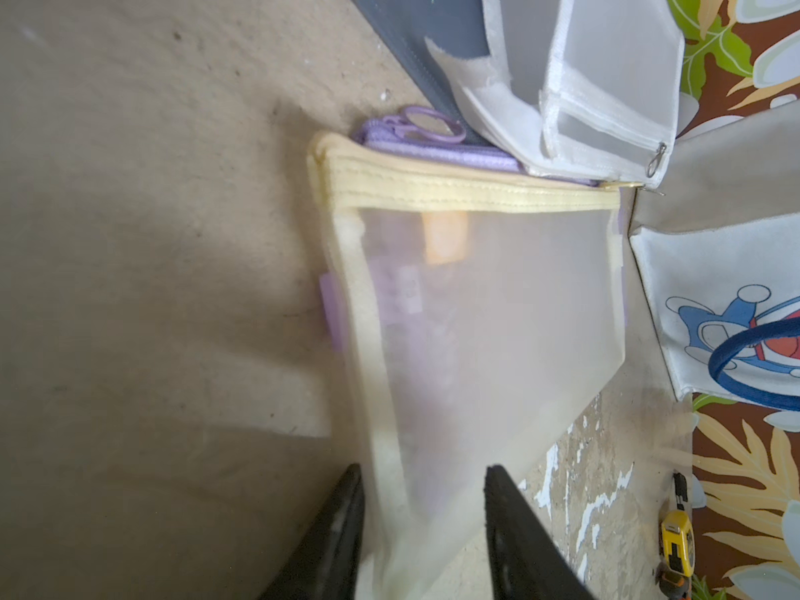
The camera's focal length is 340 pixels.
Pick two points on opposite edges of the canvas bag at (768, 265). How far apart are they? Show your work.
True span ≈ 28.2 cm
Endpoints: (768, 111), (768, 405)
Span in pixels = 405 - 111 = 294 px
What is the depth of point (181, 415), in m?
0.068
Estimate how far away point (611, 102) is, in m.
0.174
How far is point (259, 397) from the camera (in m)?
0.079
